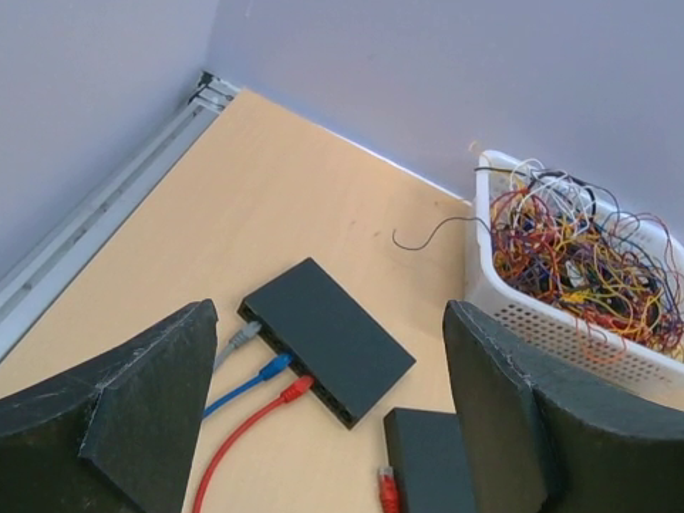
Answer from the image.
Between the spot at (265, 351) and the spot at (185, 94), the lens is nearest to the spot at (265, 351).
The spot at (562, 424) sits 7 cm from the camera.
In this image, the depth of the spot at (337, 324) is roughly 55 cm.
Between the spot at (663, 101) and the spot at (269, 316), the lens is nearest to the spot at (269, 316).
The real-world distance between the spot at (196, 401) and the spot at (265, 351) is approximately 40 cm.
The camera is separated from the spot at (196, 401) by 13 cm.
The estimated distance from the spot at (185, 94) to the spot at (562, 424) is 76 cm.
